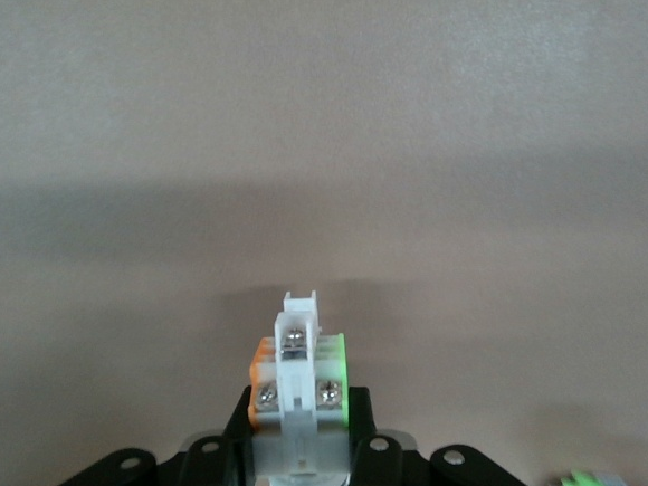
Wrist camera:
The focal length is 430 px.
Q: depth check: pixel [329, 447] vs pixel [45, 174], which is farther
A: pixel [45, 174]
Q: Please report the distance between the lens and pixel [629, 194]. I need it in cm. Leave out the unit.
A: 16.3
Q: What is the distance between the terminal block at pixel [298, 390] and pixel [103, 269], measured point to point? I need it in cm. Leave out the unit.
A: 9.6
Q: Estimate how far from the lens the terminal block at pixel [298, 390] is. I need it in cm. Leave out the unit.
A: 12.4
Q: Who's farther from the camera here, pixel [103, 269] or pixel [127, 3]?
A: pixel [103, 269]
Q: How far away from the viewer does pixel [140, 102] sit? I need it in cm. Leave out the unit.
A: 15.3
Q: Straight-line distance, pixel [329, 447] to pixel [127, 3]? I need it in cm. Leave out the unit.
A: 15.6
